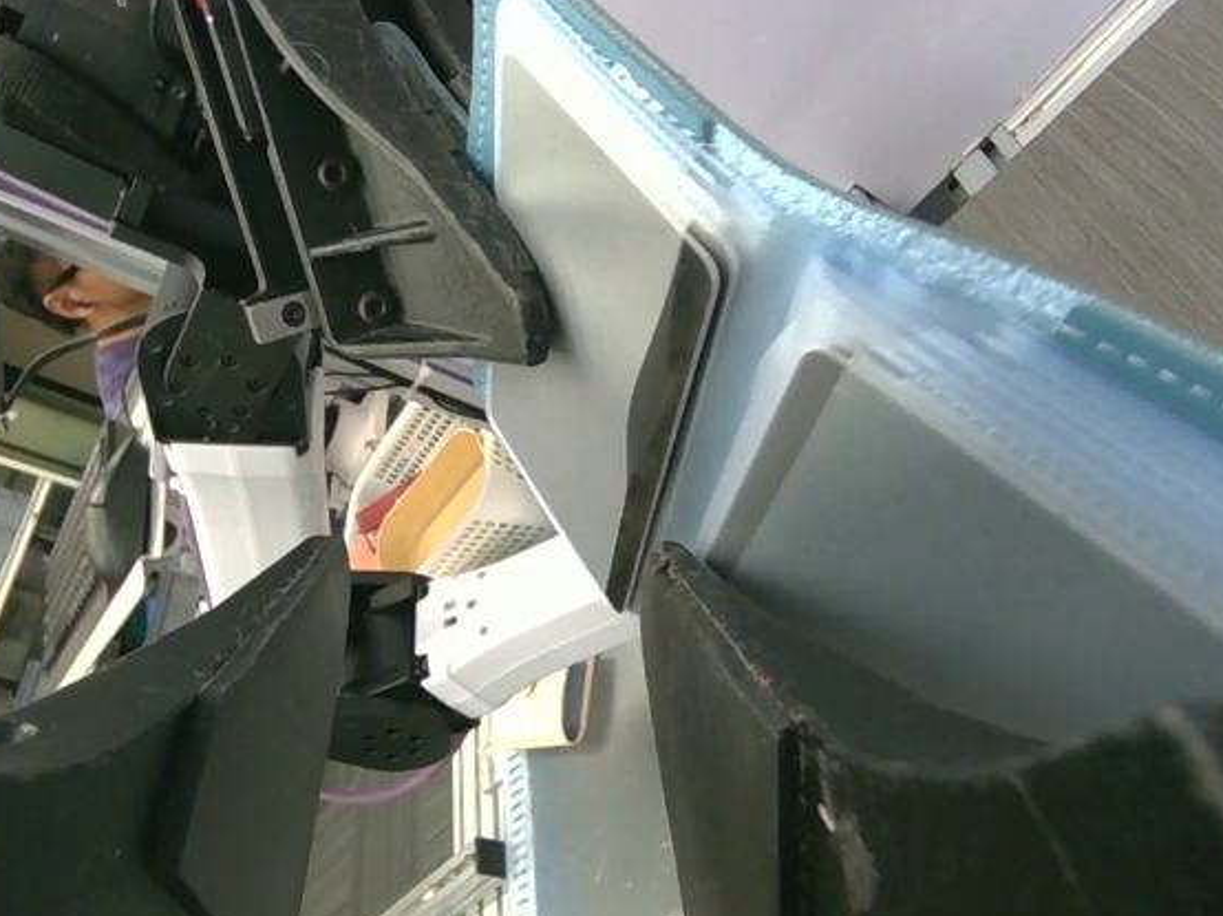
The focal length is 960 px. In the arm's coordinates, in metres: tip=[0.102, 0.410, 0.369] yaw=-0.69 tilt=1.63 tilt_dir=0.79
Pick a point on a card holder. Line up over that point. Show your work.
Card holder: at (892, 488)
Going straight down, the gripper lands: right of the picture
Gap right in the picture ≈ 0.056 m (measured in the arm's xy plane; from this camera angle, the point appears left of the landing spot)
Gap up in the picture ≈ -0.020 m
Picture right, in the arm's axes = (cos(yaw), sin(yaw)) = (cos(-0.69), sin(-0.69)) = (0.771, -0.637)
Picture up, in the arm's axes = (-sin(yaw), cos(yaw)) = (0.637, 0.771)
Move = gap right * picture right + gap up * picture up = 0.056 * (0.771, -0.637) + (-0.020) * (0.637, 0.771) = (0.030, -0.051) m
Target = tip + move = (0.102, 0.410) + (0.030, -0.051) = (0.132, 0.359) m
Length of the move = sqrt(0.030^2 + (-0.051)^2) = 0.059 m
Lined up already (within 0.02 m)? 0.059 >= 0.02, so no
